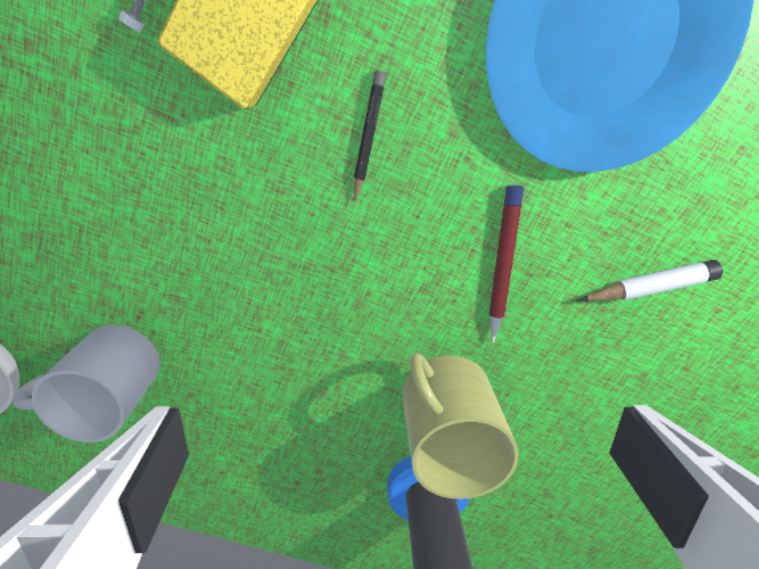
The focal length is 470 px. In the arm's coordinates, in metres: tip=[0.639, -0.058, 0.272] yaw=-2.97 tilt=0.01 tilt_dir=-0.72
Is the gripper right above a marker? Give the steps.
Marker: pixel (504, 255)
Where the gripper would land: (370, 176)
Error right in the image: about 0.111 m
Error up in the image: about -0.061 m
Image right, in the arm's axes = (cos(yaw), sin(yaw)) = (cos(-2.97), sin(-2.97)) = (-0.985, -0.171)
Image up, in the arm's axes = (-sin(yaw), cos(yaw)) = (0.171, -0.985)
Move = error right * image right + error up * image up = 0.111 * (-0.985, -0.171) + (-0.061) * (0.171, -0.985) = (-0.120, 0.041) m
New position = tip + move = (0.639, -0.058) + (-0.120, 0.041) = (0.519, -0.017) m
Distance to move = sqrt((-0.120)^2 + 0.041^2) = 0.127 m
Lined up (within 0.02 m)? 0.127 >= 0.02, so no
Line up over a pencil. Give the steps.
Pencil: pixel (369, 130)
Where the gripper would land: (370, 176)
Error right in the image: about -0.002 m
Error up in the image: about 0.035 m
Image right, in the arm's axes = (cos(yaw), sin(yaw)) = (cos(-2.97), sin(-2.97)) = (-0.985, -0.171)
Image up, in the arm's axes = (-sin(yaw), cos(yaw)) = (0.171, -0.985)
Move = error right * image right + error up * image up = -0.002 * (-0.985, -0.171) + 0.035 * (0.171, -0.985) = (0.008, -0.034) m
New position = tip + move = (0.639, -0.058) + (0.008, -0.034) = (0.647, -0.092) m
Distance to move = sqrt(0.008^2 + (-0.034)^2) = 0.035 m
Already lined up (within 0.02 m)? 0.035 >= 0.02, so no
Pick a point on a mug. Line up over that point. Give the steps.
Mug: pixel (458, 446)
Where the gripper would land: (370, 176)
Error right in the image: about 0.087 m
Error up in the image: about -0.247 m
Image right, in the arm's axes = (cos(yaw), sin(yaw)) = (cos(-2.97), sin(-2.97)) = (-0.985, -0.171)
Image up, in the arm's axes = (-sin(yaw), cos(yaw)) = (0.171, -0.985)
Move = error right * image right + error up * image up = 0.087 * (-0.985, -0.171) + (-0.247) * (0.171, -0.985) = (-0.128, 0.228) m
New position = tip + move = (0.639, -0.058) + (-0.128, 0.228) = (0.511, 0.170) m
Distance to move = sqrt((-0.128)^2 + 0.228^2) = 0.261 m
Already lined up (within 0.02 m)? 0.261 >= 0.02, so no
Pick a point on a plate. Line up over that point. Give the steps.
Plate: pixel (608, 73)
Where the gripper would land: (370, 176)
Error right in the image: about 0.169 m
Error up in the image: about 0.073 m
Image right, in the arm's axes = (cos(yaw), sin(yaw)) = (cos(-2.97), sin(-2.97)) = (-0.985, -0.171)
Image up, in the arm's axes = (-sin(yaw), cos(yaw)) = (0.171, -0.985)
Move = error right * image right + error up * image up = 0.169 * (-0.985, -0.171) + 0.073 * (0.171, -0.985) = (-0.154, -0.101) m
New position = tip + move = (0.639, -0.058) + (-0.154, -0.101) = (0.485, -0.159) m
Distance to move = sqrt((-0.154)^2 + (-0.101)^2) = 0.184 m
Already lined up (within 0.02 m)? 0.184 >= 0.02, so no
